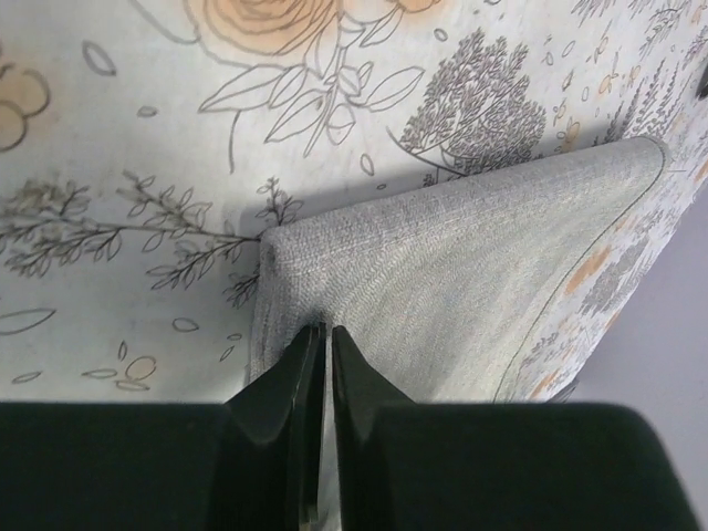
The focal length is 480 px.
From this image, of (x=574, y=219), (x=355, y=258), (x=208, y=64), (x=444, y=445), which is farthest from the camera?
(x=574, y=219)

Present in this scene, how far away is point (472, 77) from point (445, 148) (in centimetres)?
2.2

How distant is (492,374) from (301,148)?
0.285 metres

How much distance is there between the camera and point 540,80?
17.2 cm

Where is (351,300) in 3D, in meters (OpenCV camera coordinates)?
(-0.001, 0.010, 0.142)

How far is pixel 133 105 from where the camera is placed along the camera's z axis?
0.077 meters

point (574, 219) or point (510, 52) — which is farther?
point (574, 219)

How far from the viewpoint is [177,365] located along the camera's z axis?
0.383 ft

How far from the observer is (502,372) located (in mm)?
367

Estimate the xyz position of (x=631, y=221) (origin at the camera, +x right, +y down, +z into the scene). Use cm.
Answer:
(23.5, -3.7, 41.4)

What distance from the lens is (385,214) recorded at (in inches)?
5.42

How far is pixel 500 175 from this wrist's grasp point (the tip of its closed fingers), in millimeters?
87

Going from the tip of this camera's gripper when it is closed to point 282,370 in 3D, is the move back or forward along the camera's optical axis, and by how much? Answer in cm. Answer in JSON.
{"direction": "back", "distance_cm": 4.7}

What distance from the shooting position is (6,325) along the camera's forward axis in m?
0.081

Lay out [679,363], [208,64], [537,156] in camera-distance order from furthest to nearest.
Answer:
[679,363], [537,156], [208,64]

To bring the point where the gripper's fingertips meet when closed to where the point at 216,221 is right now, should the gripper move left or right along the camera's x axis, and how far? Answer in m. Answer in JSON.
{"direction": "left", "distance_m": 0.020}

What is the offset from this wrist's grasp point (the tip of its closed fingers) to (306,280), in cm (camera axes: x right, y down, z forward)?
(-0.2, -1.7, -2.9)

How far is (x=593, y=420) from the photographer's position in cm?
3.4

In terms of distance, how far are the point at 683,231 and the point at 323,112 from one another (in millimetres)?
762

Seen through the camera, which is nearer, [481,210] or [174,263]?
[174,263]

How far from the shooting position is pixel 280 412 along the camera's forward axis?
7.8 centimetres

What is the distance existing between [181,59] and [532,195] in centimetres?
14.2

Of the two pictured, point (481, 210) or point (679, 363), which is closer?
point (481, 210)

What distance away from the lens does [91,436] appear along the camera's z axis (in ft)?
0.103

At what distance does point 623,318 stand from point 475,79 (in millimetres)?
750

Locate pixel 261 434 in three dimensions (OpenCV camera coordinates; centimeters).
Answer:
(-1.2, 2.3, 6.3)

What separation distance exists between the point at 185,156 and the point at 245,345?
0.061m
